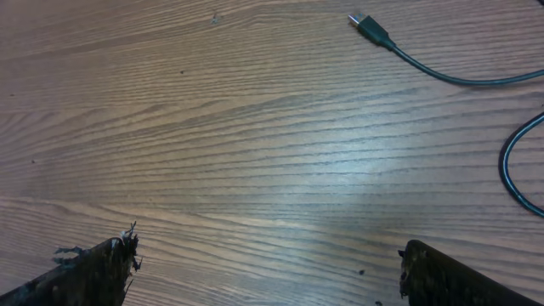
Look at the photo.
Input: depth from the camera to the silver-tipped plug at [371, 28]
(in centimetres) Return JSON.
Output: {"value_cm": 24.3}
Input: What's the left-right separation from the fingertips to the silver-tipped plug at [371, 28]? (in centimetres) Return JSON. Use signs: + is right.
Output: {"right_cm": 8.9}
